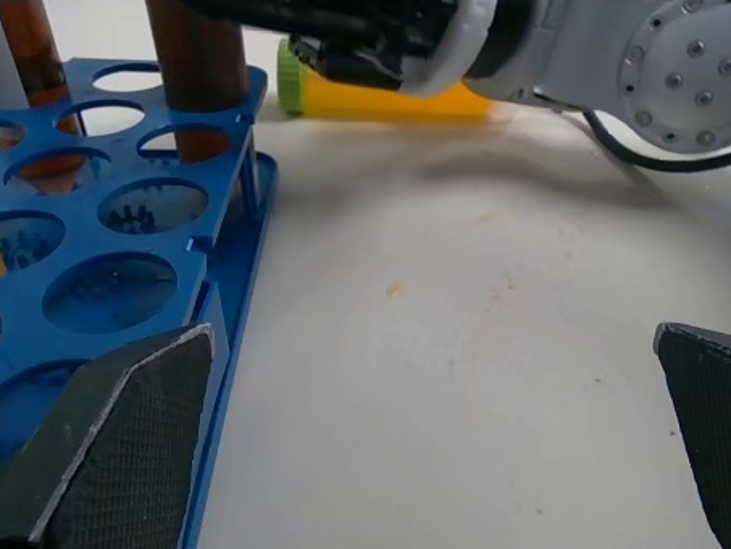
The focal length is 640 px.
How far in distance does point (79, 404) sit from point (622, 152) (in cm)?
27.0

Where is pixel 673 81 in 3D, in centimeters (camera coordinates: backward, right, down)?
(-22.4, 10.9, -6.9)

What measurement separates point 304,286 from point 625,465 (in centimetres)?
11.0

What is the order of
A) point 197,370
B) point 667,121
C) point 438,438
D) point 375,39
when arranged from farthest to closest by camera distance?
point 667,121, point 375,39, point 438,438, point 197,370

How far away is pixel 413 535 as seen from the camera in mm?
141

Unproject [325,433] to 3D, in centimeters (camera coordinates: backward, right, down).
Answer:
(-16.3, -1.0, 4.1)

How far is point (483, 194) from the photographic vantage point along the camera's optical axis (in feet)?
0.848

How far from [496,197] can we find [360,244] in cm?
6.4

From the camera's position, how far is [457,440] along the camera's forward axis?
162mm

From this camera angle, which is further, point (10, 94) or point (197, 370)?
point (10, 94)

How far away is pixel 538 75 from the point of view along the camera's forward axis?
0.238 meters

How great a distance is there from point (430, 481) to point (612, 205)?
153 mm

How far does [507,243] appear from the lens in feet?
0.761

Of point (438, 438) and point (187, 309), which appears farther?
point (438, 438)

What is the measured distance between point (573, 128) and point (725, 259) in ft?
0.364

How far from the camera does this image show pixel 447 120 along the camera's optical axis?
0.313 m

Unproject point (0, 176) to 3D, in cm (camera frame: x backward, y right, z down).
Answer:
(-17.9, -10.3, -2.7)

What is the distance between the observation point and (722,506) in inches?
3.24

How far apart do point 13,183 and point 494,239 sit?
0.158 meters

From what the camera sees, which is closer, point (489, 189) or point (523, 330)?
point (523, 330)

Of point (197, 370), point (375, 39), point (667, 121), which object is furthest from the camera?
point (667, 121)

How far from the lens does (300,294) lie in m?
0.207

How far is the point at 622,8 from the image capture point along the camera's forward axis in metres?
0.223
